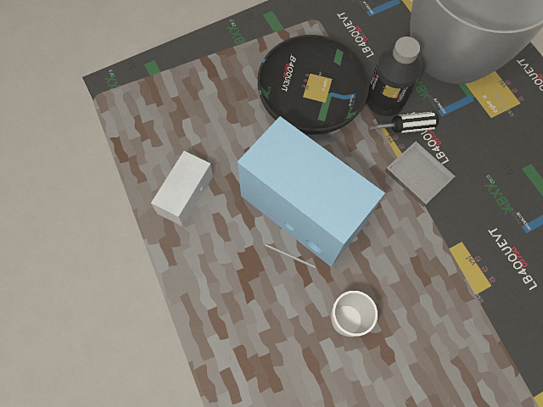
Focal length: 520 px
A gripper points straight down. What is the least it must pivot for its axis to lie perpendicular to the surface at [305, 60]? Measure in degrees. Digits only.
41
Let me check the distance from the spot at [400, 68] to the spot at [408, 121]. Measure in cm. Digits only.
9
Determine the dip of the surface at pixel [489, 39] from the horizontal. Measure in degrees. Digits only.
89
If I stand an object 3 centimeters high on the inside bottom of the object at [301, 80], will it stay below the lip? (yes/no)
yes
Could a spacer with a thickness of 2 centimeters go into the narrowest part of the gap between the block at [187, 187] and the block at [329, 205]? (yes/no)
yes
